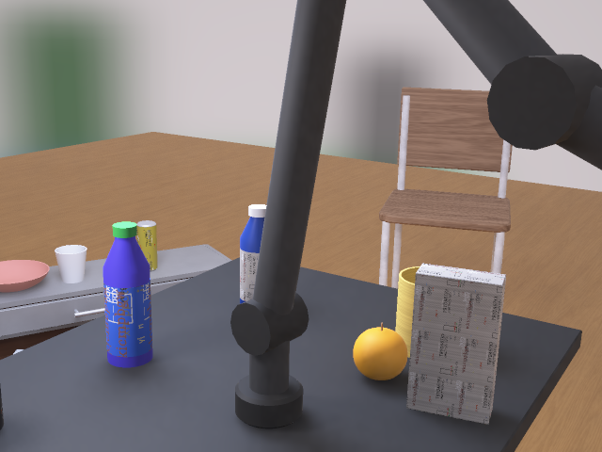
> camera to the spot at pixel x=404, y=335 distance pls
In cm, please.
102.0
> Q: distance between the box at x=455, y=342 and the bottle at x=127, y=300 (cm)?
40.9
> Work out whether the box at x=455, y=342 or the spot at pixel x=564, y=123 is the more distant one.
box at x=455, y=342
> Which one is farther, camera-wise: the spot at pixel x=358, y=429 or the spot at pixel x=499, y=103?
spot at pixel x=358, y=429
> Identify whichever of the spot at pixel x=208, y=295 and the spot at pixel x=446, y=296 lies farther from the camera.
spot at pixel x=208, y=295
